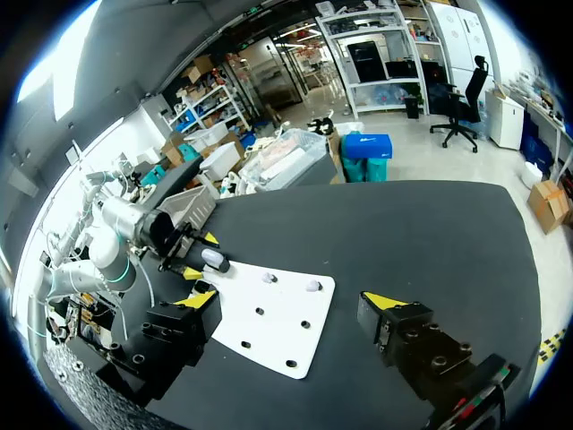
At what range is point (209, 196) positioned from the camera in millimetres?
573

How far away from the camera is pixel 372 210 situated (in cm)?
33.2

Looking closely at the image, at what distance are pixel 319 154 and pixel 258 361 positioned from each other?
2.453ft

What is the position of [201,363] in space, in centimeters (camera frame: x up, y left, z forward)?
(-25.2, 16.2, 24.8)

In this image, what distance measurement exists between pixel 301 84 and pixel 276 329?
5.49 meters

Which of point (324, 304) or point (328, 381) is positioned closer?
point (328, 381)

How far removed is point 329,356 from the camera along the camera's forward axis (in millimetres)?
201

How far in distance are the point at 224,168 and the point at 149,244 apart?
1.58 metres

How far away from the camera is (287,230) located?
387 millimetres

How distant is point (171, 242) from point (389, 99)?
124.68 inches

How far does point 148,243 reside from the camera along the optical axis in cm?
31.4

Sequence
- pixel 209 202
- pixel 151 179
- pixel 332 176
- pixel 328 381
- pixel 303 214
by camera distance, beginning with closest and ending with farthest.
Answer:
pixel 328 381, pixel 303 214, pixel 209 202, pixel 332 176, pixel 151 179

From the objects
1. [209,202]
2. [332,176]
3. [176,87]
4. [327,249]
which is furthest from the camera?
[176,87]

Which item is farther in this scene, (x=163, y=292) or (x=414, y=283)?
(x=163, y=292)

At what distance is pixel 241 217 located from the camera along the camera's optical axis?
491 millimetres

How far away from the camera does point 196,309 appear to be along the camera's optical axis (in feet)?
0.24

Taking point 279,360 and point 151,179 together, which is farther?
point 151,179

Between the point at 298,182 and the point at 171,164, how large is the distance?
3691 mm

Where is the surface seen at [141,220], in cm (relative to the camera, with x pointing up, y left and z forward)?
(0.9, 32.0, 31.3)

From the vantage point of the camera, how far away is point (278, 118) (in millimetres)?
3763

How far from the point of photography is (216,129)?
8.080 feet

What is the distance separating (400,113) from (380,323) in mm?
3237

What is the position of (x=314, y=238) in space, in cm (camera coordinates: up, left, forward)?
(-2.5, -4.5, 34.5)
